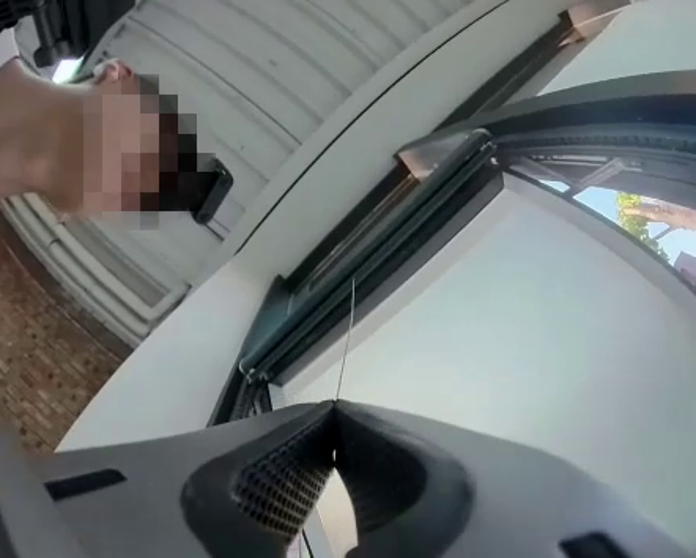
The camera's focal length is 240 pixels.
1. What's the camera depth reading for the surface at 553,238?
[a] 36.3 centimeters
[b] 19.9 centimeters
a
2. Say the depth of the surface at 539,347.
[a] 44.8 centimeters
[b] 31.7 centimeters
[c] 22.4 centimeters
b
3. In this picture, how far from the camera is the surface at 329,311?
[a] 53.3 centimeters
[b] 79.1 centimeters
a
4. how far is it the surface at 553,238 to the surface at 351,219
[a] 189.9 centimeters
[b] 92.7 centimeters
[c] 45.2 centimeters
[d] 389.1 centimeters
b
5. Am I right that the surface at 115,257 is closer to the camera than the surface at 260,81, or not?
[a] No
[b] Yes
a
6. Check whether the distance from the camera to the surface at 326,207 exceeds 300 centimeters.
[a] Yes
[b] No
b
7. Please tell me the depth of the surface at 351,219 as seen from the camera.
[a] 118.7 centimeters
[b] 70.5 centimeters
a
